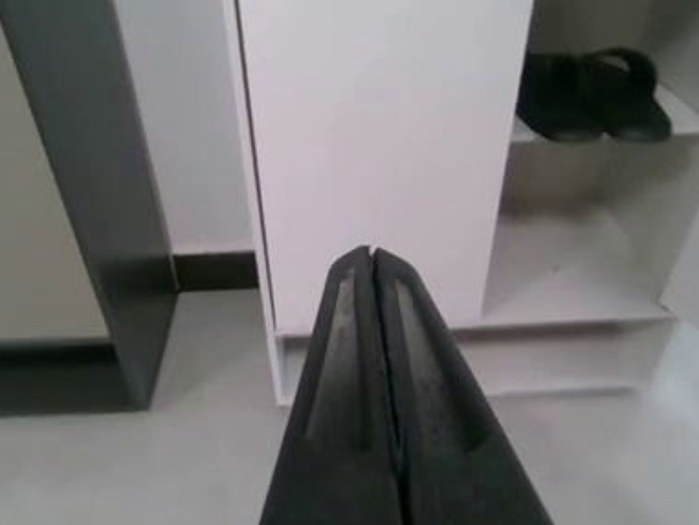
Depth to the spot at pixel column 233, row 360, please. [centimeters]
Its depth is about 87 centimeters.
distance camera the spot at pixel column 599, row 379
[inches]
The spot at pixel column 599, row 379 sits about 31 inches away.
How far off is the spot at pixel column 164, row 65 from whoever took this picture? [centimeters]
Close to 79 centimeters.
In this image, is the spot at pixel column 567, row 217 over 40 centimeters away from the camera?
Yes.
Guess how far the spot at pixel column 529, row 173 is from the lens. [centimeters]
The depth is 89 centimeters.
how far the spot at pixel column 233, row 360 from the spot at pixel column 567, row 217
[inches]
It comes to 20 inches.
